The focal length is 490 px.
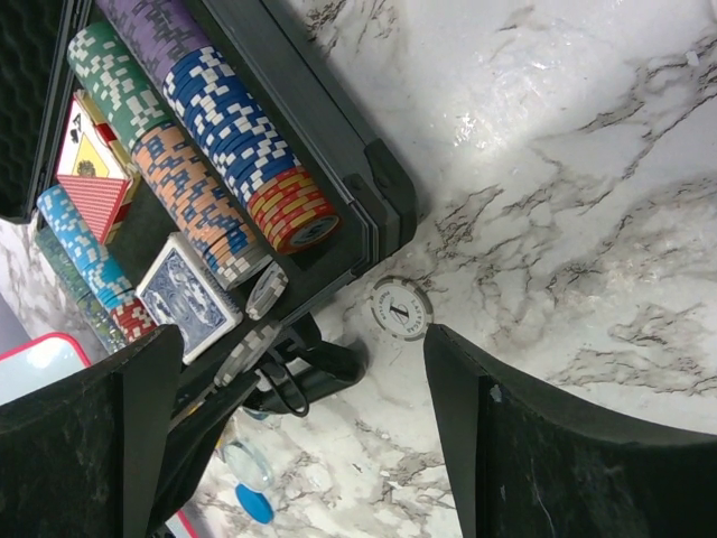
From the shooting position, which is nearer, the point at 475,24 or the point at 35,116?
the point at 475,24

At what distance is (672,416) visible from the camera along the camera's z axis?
220mm

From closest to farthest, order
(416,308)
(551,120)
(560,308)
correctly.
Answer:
(551,120)
(560,308)
(416,308)

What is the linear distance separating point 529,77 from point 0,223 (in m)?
0.717

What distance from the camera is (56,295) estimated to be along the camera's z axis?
61.6cm

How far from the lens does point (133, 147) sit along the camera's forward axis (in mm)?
249

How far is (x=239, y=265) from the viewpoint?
245 millimetres

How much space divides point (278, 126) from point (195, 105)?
0.128ft

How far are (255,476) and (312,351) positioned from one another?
0.245m

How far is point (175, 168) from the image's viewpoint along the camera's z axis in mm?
245

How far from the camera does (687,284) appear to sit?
0.644 ft

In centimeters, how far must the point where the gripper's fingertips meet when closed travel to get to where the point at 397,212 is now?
8.8

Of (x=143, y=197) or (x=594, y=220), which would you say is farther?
(x=143, y=197)

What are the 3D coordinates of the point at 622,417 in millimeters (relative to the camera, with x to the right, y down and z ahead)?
(42, 24, 81)

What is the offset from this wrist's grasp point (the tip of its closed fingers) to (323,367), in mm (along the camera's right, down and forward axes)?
(-5, 40, 148)

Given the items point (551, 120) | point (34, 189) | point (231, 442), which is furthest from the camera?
point (231, 442)

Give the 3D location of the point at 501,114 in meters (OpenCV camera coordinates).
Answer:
(0.060, -0.065, 0.209)

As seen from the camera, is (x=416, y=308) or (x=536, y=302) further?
(x=416, y=308)

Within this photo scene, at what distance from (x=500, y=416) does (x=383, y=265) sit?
19.2 centimetres

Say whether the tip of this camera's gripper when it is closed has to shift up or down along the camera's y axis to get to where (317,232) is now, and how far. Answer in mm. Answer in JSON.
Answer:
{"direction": "up", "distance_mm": 37}

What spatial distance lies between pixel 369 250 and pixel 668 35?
12.8cm

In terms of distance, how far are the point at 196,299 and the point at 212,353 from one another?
4.6 cm

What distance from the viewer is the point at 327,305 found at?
1.043ft

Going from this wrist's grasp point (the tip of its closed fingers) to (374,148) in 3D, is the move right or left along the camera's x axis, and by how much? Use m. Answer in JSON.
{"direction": "right", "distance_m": 0.024}

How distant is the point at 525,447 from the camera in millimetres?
78

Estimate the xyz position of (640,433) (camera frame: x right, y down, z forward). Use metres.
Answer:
(0.038, 0.022, 0.068)

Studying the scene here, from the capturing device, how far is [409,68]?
22.3 centimetres
